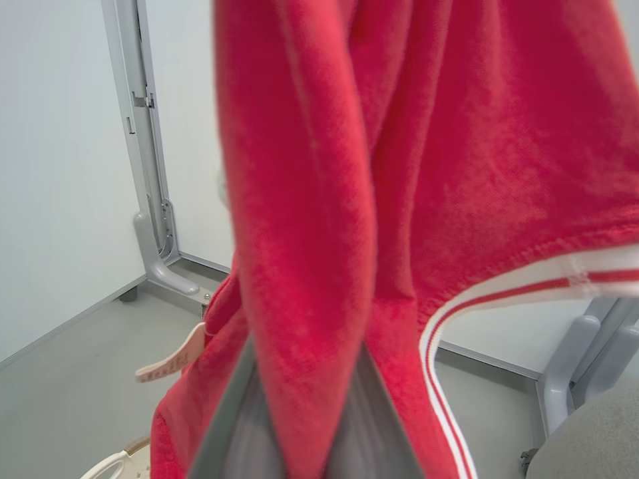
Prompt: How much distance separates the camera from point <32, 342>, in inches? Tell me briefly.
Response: The estimated depth of point <32, 342> from the camera is 23.0in.

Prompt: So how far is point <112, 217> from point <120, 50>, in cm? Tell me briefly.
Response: The segment joining point <112, 217> and point <120, 50> has a length of 34.2cm.

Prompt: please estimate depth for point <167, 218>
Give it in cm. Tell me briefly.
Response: From the lens, point <167, 218> is about 88.2cm away.

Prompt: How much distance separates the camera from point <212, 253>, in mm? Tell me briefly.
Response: The depth of point <212, 253> is 892mm.

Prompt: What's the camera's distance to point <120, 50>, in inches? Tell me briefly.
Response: The depth of point <120, 50> is 23.7in.

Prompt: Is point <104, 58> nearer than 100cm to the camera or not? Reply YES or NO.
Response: YES

